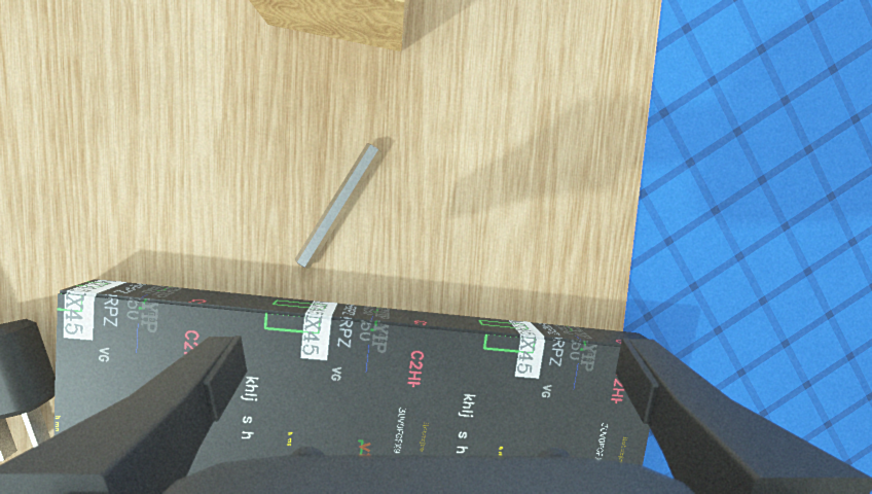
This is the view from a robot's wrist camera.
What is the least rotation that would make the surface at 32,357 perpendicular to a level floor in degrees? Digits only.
0
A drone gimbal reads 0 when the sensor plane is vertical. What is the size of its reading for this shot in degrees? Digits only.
81
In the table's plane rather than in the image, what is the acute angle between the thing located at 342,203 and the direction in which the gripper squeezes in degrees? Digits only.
58
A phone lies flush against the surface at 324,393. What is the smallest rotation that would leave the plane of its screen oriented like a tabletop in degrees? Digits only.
0
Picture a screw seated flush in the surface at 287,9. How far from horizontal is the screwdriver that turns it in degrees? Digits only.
0
